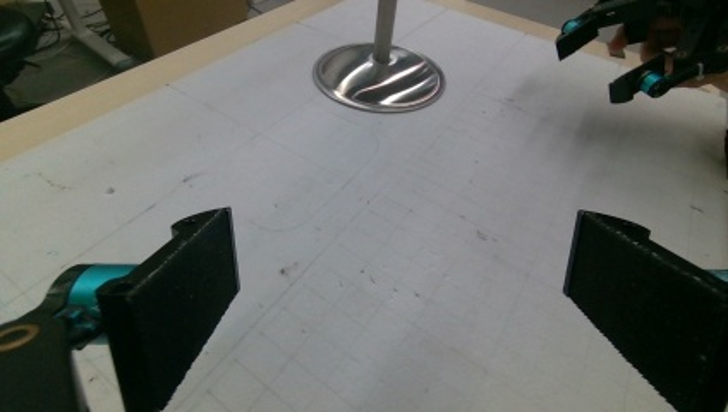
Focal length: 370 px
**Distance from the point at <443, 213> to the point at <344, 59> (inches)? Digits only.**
9.3

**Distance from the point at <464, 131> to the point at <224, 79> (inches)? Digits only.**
10.0

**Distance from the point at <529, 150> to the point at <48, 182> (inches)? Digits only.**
15.9

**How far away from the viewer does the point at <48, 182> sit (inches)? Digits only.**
11.1

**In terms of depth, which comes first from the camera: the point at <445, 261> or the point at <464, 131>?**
point at <445, 261>

